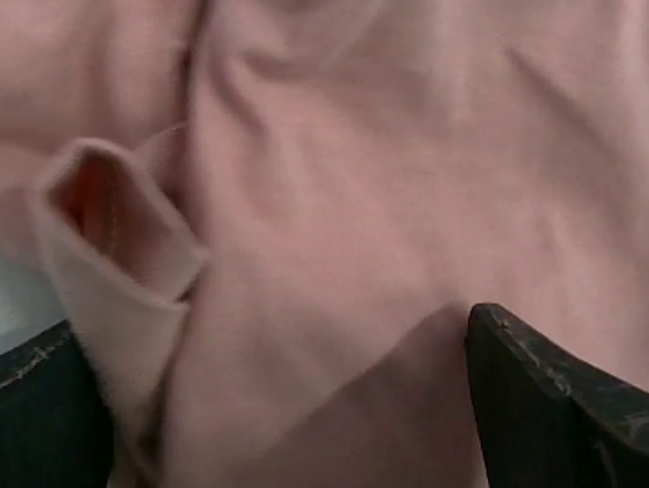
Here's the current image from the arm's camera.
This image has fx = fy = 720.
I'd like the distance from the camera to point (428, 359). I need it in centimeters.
about 14.9 cm

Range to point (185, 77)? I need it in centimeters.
about 15.2 cm

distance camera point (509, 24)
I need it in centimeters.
about 15.7 cm

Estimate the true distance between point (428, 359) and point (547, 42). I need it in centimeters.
about 7.5 cm

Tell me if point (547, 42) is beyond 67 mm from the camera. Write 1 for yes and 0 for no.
1

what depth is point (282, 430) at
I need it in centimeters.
about 13.7 cm

